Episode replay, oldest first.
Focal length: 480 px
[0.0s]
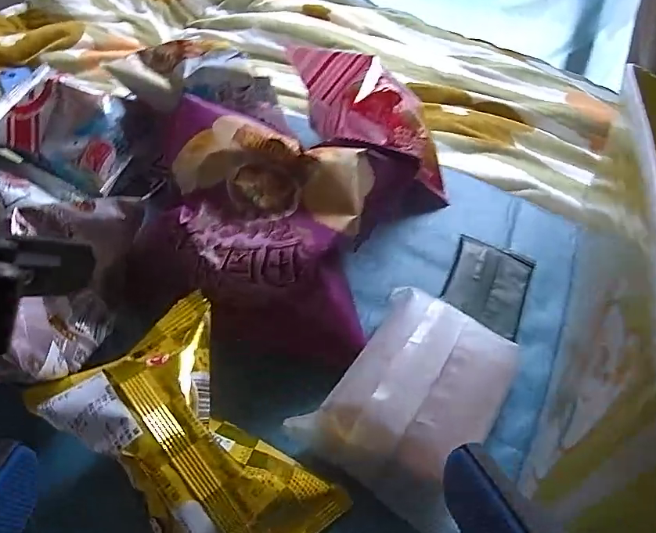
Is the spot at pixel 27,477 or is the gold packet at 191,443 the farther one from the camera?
The gold packet at 191,443.
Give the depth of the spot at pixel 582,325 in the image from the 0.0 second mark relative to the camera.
Approximately 20.7 cm.
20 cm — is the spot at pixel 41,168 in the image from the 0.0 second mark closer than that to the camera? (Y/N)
N.
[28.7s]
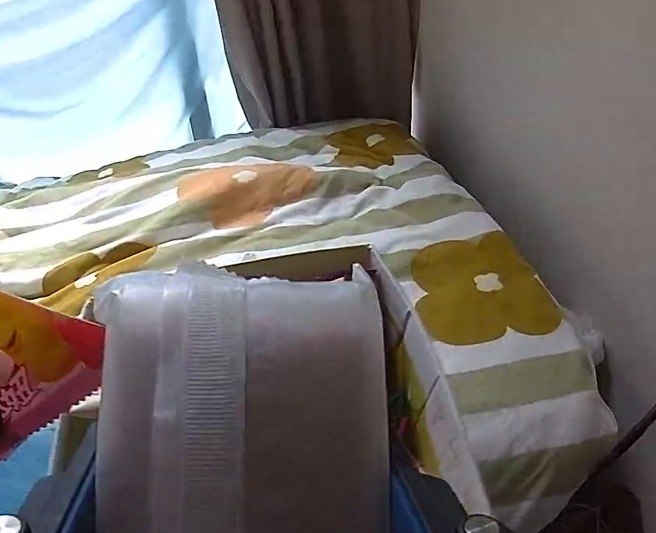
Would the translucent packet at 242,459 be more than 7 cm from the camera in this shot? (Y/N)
Y.
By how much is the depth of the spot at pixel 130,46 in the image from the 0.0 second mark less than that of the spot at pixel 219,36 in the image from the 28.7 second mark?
45.9 cm.
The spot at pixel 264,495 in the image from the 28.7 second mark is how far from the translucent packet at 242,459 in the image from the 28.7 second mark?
Approximately 0.9 cm.
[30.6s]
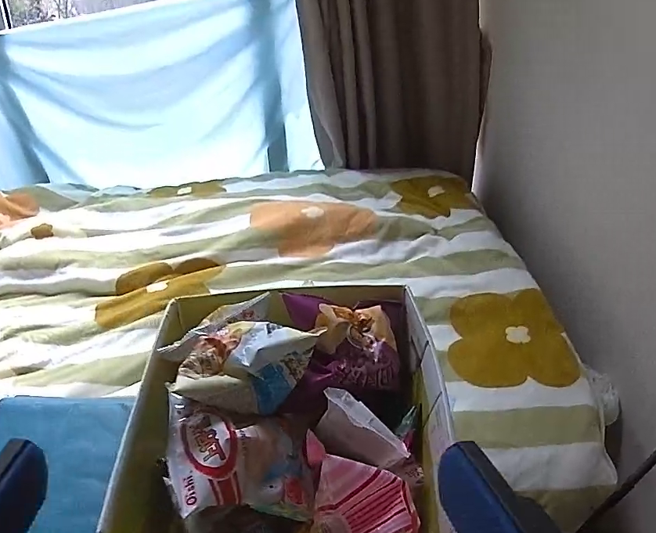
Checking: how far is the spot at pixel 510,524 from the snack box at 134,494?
Approximately 32.7 cm.
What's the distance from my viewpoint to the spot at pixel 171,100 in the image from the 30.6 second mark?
Approximately 149.0 cm.
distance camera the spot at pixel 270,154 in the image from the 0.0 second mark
Approximately 22.8 cm.
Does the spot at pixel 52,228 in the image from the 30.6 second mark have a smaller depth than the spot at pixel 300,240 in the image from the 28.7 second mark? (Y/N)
N.
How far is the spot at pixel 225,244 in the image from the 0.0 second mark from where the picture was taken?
Approximately 21.2 cm.
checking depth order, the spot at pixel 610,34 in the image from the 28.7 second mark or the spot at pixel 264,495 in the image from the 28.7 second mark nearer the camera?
The spot at pixel 264,495 in the image from the 28.7 second mark.
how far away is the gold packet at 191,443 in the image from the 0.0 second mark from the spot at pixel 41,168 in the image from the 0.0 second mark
Approximately 21.9 cm.
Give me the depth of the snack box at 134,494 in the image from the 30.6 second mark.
Approximately 32.1 cm.
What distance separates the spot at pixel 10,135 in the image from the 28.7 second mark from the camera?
Approximately 127.2 cm.
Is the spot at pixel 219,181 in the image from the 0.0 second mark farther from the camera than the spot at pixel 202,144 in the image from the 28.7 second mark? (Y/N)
N.
